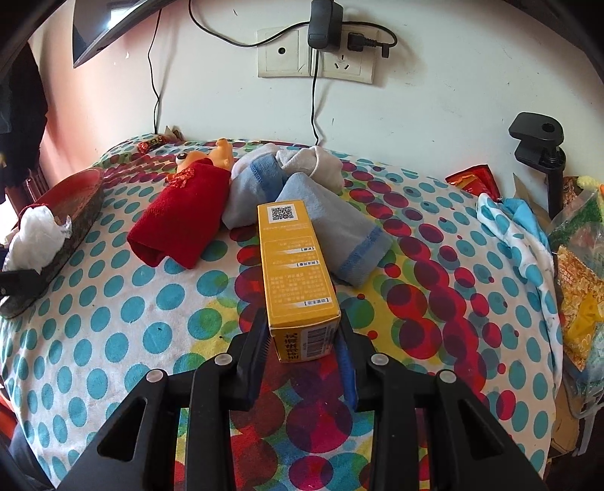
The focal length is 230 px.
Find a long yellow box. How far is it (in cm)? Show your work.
Position in the image: (302, 307)
Endpoints: (264, 285), (329, 276)
Apparent size = √((329 - 264)² + (285 - 276)²) = 66 px
Physical size ≈ 2.9 cm
Depth = focal length · physical size / apparent size = 230 · 2.9 / 66 = 10.1 cm
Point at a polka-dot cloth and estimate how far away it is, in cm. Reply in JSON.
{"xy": [445, 300], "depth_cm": 14.9}
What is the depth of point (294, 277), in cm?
10.3
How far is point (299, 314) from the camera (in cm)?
9.1
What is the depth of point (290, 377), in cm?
11.7
